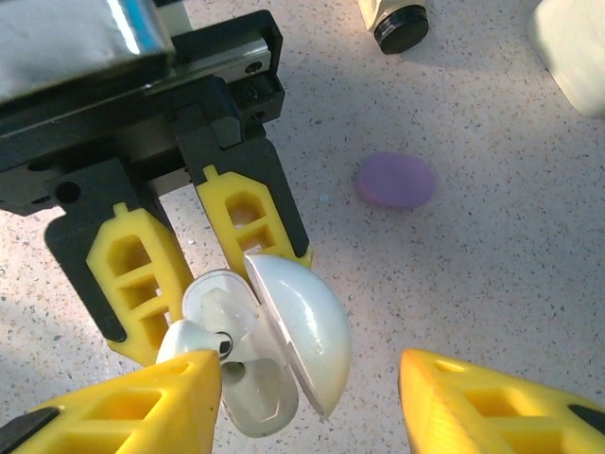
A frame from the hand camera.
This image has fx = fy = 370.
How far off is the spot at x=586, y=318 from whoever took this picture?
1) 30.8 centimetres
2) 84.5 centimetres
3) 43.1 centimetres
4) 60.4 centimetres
1

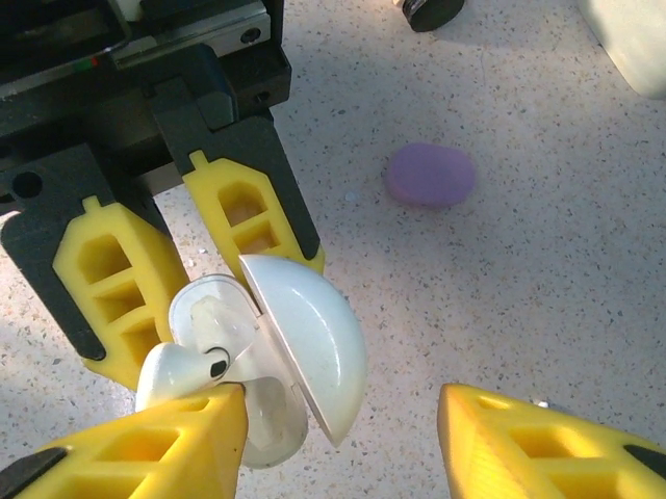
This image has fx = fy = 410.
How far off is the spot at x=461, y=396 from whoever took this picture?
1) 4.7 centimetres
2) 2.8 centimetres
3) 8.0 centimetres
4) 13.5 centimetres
3

